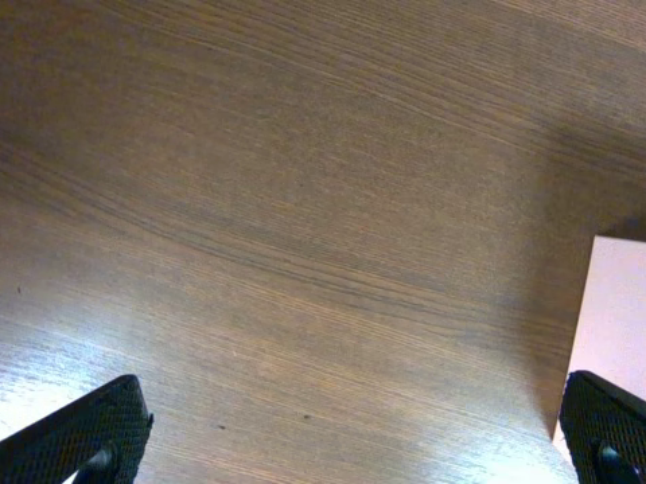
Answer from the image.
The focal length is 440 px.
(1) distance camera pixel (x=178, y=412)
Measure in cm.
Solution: ~39.1 centimeters
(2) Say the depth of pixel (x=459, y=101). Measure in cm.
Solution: ~35.0 centimeters
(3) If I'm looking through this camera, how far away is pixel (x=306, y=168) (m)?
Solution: ~0.365 meters
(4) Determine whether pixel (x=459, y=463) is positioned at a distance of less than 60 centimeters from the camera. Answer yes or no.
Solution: Yes
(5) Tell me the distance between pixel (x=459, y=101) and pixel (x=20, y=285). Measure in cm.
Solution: ~40.2 centimeters
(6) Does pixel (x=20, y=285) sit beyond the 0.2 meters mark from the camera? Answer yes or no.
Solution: Yes
